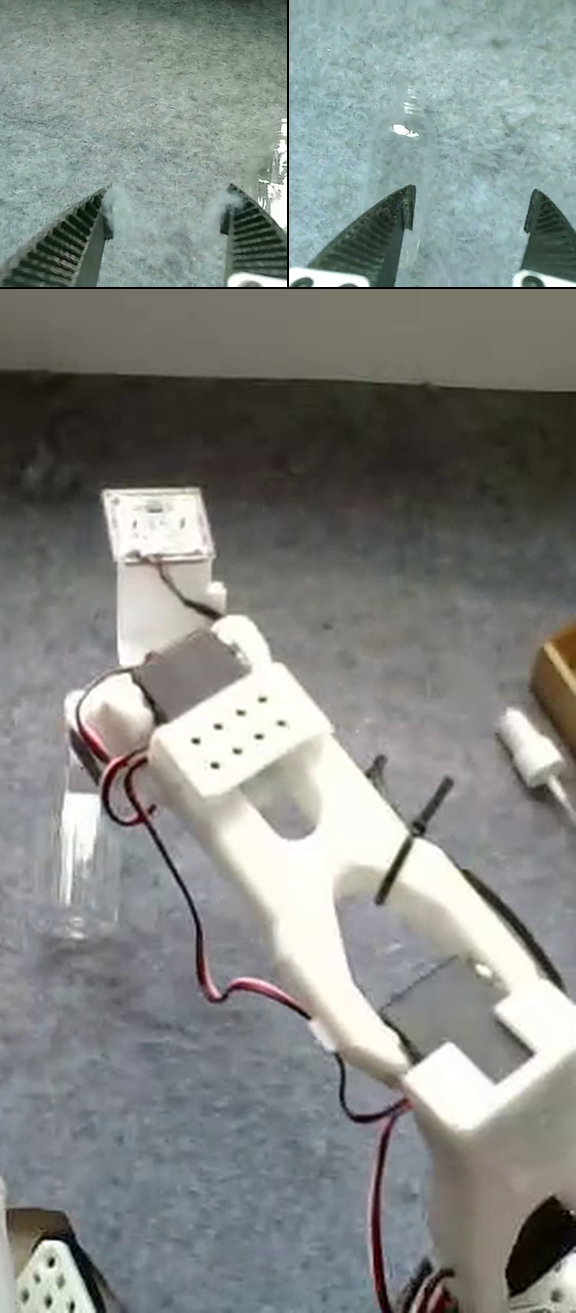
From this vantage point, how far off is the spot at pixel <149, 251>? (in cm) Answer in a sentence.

The spot at pixel <149, 251> lies at roughly 18.9 centimetres from the camera.

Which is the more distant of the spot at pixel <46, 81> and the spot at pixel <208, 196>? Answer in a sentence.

Looking at the spot at pixel <46, 81> and the spot at pixel <208, 196>, the one further back is the spot at pixel <46, 81>.

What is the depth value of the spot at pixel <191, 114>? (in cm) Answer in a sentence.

The spot at pixel <191, 114> sits 24.6 centimetres from the camera.

